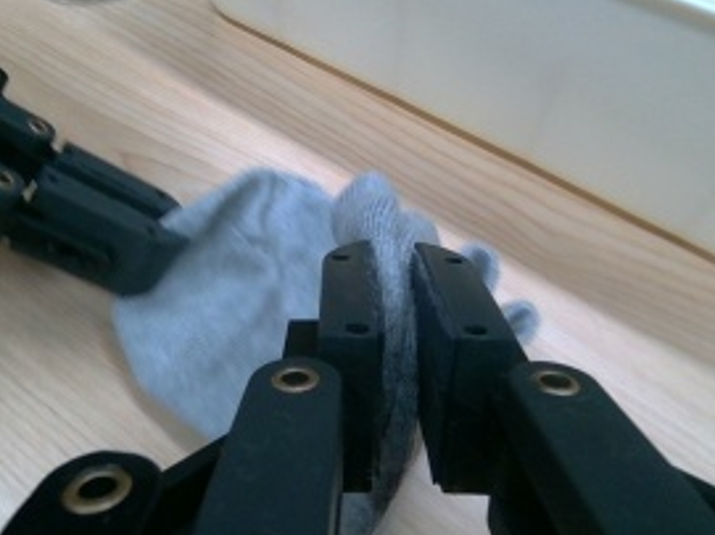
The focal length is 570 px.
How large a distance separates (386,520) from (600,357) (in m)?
0.08

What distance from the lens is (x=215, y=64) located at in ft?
0.78

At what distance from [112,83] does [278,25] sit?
72 millimetres

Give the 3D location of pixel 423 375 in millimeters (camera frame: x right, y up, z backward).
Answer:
(10, -17, -92)

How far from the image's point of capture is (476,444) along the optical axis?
0.262ft

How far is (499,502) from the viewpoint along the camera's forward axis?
0.248 feet

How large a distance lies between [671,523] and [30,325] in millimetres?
170

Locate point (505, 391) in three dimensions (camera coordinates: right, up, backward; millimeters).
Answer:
(18, -16, -72)

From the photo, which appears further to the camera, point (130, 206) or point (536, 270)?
point (536, 270)

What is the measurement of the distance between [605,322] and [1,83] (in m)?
0.19

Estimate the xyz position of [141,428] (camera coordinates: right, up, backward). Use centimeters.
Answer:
(-5.8, -4.3, -15.0)

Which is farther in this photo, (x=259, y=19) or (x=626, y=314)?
(x=259, y=19)

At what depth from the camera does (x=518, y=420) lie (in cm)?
6.7

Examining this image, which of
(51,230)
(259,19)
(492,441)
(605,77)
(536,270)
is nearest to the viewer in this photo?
(492,441)

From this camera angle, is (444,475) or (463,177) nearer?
(444,475)

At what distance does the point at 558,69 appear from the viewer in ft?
0.57

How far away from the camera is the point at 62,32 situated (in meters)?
0.25

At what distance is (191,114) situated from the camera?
0.22 m

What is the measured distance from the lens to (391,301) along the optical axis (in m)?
0.10

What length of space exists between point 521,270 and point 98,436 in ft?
0.44

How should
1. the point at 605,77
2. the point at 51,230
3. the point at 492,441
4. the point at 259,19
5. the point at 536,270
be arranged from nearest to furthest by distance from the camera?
the point at 492,441 → the point at 51,230 → the point at 605,77 → the point at 536,270 → the point at 259,19

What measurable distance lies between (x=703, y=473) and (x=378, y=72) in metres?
0.17

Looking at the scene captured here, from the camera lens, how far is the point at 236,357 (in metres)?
0.15
